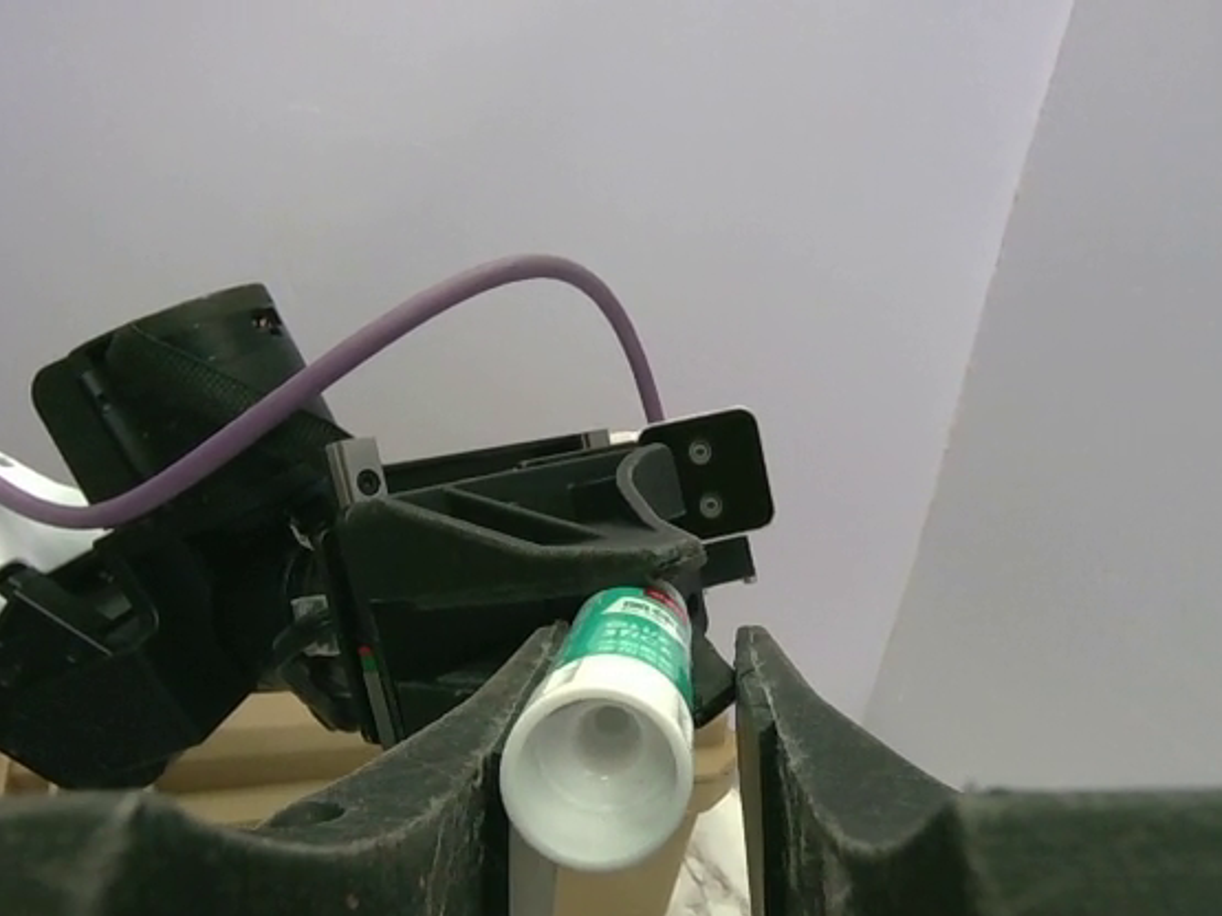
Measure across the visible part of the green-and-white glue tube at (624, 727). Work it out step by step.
Real size ≈ 1.9 cm
Edges: (514, 727), (692, 727)
Size in pixels = 692 − 514 = 178 px
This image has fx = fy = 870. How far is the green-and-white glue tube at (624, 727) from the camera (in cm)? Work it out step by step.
Depth = focal length × real size / size in pixels = 870 × 1.9 / 178 = 9.3 cm
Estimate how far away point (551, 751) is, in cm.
9.1
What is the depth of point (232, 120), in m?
0.543
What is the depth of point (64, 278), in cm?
55.0
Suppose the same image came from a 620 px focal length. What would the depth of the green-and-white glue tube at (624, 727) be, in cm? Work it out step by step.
Depth = focal length × real size / size in pixels = 620 × 1.9 / 178 = 6.6 cm
